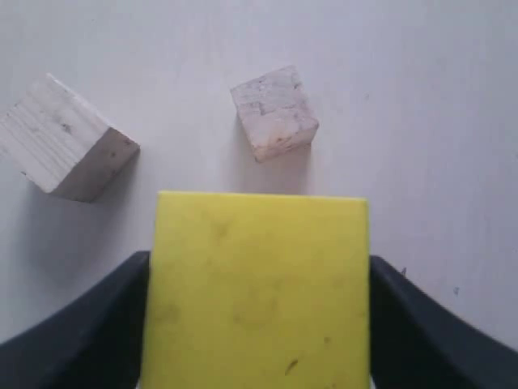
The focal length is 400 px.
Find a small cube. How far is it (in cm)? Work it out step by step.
Location: (276, 115)
Edges: (261, 76), (290, 149)
Size in the image = sqrt((290 - 261)^2 + (149 - 76)^2) = 79 px
Real size ≈ 4.7 cm
Depth = focal length * real size / size in the image = 400 * 4.7 / 79 = 23.8 cm
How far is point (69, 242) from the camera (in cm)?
25.4
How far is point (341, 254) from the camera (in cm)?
10.7
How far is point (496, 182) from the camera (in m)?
0.249
